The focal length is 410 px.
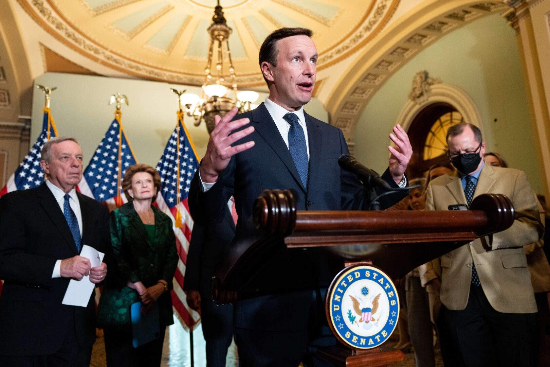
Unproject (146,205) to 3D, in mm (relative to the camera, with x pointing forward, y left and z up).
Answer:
(2867, 891, -154)

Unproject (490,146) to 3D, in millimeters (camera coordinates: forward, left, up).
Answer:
(5184, -2688, 456)

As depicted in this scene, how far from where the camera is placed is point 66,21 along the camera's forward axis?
6.01 m

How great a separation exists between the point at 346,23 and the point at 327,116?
6.36ft

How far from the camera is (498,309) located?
1.88 metres

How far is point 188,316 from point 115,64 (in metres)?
4.81

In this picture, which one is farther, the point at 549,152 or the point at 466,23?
the point at 466,23

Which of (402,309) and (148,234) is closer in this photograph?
(148,234)

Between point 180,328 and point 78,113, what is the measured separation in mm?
3650

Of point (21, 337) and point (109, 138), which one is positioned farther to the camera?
point (109, 138)

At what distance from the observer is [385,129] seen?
7273 millimetres

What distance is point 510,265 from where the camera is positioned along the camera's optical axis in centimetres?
194

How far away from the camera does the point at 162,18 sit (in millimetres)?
6355

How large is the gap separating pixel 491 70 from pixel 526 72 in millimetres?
1287

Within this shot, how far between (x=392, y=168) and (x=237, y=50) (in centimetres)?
656

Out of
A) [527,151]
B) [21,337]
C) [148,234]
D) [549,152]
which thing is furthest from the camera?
[527,151]

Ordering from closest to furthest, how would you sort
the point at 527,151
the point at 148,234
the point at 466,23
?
the point at 148,234
the point at 527,151
the point at 466,23

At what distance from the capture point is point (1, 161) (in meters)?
6.67

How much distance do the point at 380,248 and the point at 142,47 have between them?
685 centimetres

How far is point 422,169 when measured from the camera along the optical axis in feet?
22.3

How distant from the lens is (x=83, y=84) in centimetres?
666

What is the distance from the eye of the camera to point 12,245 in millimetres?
1790

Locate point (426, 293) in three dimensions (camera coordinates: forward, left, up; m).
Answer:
(2.99, -1.10, -0.79)
